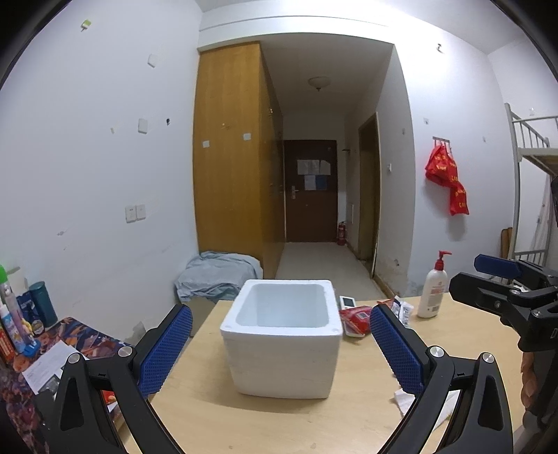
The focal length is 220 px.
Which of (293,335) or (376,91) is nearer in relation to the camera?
(293,335)

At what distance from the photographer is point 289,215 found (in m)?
4.249

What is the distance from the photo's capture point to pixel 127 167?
2.962ft

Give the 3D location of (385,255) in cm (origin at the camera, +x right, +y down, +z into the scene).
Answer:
(114.6, 13.3, 213.5)

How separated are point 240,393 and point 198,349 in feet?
0.556

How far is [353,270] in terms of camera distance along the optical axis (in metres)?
2.847

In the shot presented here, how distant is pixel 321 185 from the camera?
4048 millimetres

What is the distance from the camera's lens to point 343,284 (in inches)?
95.41

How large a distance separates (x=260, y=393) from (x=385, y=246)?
220.4 cm

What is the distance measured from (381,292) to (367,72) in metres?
2.583

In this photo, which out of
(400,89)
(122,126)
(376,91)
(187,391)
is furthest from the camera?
(376,91)

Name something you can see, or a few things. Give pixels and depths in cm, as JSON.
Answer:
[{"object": "wooden table", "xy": [279, 419], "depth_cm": 26.6}, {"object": "white foam box", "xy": [283, 335], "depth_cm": 26.9}]

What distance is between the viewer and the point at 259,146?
5.270ft

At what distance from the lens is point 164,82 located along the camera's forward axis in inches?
40.62

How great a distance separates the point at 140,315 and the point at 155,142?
1.082m

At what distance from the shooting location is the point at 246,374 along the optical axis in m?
0.300

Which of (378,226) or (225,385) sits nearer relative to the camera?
(225,385)

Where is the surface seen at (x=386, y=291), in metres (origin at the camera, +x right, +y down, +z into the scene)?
(1.132, 0.514, 2.053)
